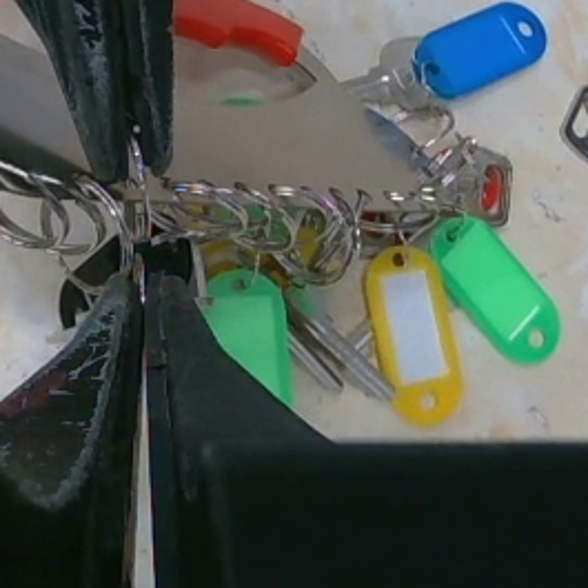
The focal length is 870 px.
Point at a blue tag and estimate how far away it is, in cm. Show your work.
Location: (500, 38)
Edge pixels: (466, 18), (494, 81)
Span in pixels = √((494 - 466)² + (81 - 18)²) = 69 px
Actual span ≈ 2.1 cm
Depth = focal length · actual span / span in pixels = 870 · 2.1 / 69 = 26.5 cm
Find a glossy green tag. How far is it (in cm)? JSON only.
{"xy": [491, 285], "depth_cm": 24.8}
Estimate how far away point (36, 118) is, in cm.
16.9
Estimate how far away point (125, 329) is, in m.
0.116
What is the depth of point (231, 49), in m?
0.220
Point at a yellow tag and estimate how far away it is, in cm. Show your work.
Location: (418, 351)
Edge pixels: (377, 343), (451, 328)
Span in pixels = √((451 - 377)² + (343 - 328)²) = 76 px
Actual span ≈ 2.2 cm
Depth = focal length · actual span / span in pixels = 870 · 2.2 / 76 = 25.2 cm
